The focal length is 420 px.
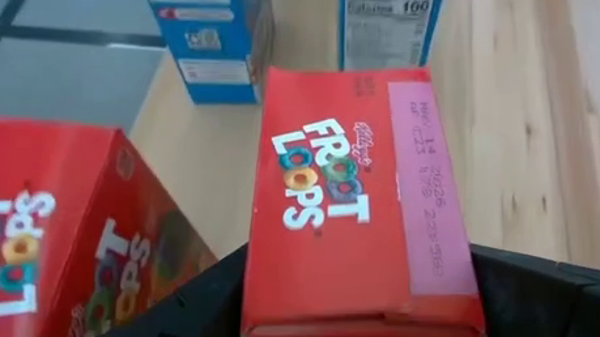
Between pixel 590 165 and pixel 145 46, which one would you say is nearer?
pixel 590 165

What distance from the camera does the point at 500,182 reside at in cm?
38.9

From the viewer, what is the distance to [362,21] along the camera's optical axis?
18.4cm

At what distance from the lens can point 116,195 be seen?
0.105 metres

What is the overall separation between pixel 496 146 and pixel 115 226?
0.386 m

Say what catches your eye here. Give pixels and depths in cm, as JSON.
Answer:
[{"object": "red cereal box", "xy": [357, 209], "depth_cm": 8.3}]

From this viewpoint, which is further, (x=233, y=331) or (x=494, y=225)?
(x=494, y=225)

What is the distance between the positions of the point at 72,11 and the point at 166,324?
2.080m

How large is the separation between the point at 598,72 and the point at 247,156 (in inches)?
16.44

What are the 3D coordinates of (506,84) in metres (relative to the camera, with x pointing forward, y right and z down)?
(0.447, 0.219, -0.089)

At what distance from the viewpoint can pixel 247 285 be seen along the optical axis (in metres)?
0.075

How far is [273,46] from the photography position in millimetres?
280

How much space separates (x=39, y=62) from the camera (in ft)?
5.443

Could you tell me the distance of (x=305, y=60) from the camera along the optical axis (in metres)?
0.274

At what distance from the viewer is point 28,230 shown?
87mm

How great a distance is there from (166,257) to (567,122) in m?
0.427

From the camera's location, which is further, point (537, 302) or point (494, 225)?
point (494, 225)

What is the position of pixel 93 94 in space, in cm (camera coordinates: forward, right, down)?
(156.9, -75.6, -27.0)
